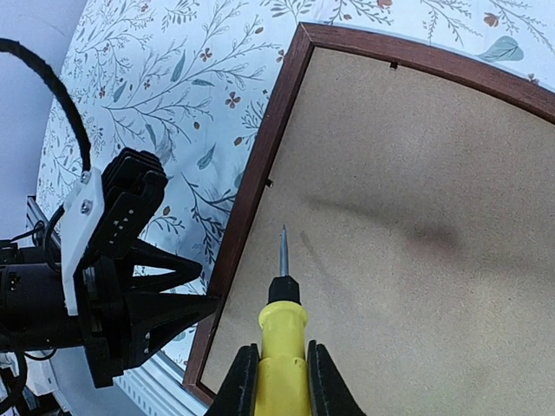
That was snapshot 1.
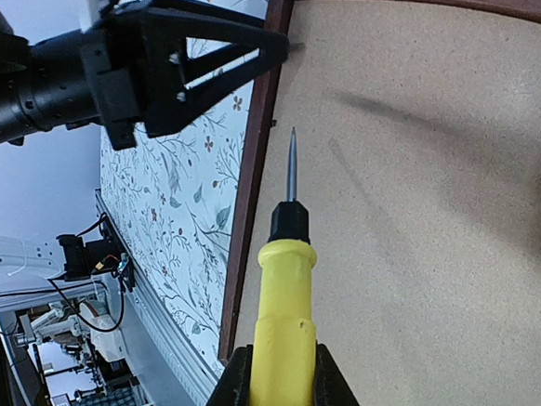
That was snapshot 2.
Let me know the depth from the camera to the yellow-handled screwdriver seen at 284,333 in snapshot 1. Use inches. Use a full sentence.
The yellow-handled screwdriver seen at 284,333 in snapshot 1 sits about 3.7 inches away.
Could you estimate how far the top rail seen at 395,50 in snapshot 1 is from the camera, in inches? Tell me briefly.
Somewhere near 6.1 inches.
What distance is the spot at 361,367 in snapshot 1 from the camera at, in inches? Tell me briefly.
Looks like 6.9 inches.
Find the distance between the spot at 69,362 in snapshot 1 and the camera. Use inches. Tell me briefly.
It's roughly 16.9 inches from the lens.
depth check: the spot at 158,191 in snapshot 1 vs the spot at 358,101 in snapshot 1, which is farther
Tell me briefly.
Farther: the spot at 358,101 in snapshot 1
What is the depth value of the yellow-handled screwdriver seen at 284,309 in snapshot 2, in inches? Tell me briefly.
Looks like 3.2 inches.
